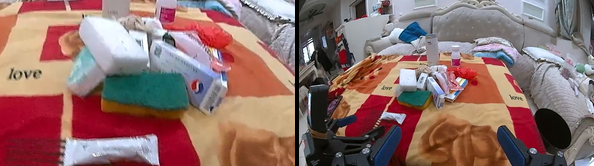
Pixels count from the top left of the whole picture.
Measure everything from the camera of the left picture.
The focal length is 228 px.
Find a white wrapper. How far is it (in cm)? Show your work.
Location: (111, 150)
Edge pixels: (63, 152), (158, 150)
Size in the image = sqrt((158 - 63)^2 + (152 - 150)^2) = 95 px
Actual size: about 9.1 cm
Depth = focal length * actual size / size in the image = 228 * 9.1 / 95 = 21.8 cm
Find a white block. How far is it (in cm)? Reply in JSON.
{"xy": [113, 45], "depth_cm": 24.6}
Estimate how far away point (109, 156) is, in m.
0.203
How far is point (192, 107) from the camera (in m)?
0.283
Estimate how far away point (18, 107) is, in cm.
25.9
